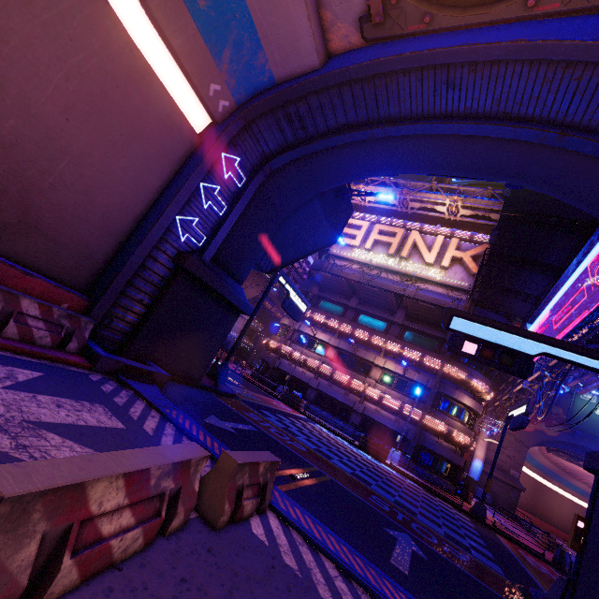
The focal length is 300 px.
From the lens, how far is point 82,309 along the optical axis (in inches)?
331

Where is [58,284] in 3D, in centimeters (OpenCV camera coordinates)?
(-641, -41, 796)

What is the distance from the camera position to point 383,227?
33.2m

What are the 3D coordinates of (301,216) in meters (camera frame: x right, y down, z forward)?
(0.13, -4.58, 16.56)

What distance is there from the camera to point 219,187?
10883 mm

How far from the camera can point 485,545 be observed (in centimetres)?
1258

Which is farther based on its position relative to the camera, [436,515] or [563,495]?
[563,495]

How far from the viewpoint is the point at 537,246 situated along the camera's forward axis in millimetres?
18078

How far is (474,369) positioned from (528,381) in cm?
389

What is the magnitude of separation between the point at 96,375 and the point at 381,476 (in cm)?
1433

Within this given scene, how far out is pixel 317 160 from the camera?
505 inches

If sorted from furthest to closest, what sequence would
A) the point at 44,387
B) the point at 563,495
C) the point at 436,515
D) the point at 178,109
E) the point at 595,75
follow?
the point at 563,495 → the point at 436,515 → the point at 178,109 → the point at 595,75 → the point at 44,387

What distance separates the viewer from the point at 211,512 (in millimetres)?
4016

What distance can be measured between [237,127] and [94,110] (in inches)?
167

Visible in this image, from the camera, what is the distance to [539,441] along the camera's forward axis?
3866cm

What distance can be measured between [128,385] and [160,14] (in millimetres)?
9659

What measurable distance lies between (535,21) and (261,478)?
37.6ft

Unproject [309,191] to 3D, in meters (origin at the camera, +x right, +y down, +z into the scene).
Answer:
(0.46, -5.09, 14.11)

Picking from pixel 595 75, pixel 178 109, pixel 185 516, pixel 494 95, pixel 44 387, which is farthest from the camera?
pixel 178 109

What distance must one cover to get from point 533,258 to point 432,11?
57.2ft

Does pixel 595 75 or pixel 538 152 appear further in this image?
pixel 538 152

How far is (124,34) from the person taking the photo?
297 inches

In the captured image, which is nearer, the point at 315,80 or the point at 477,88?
the point at 477,88
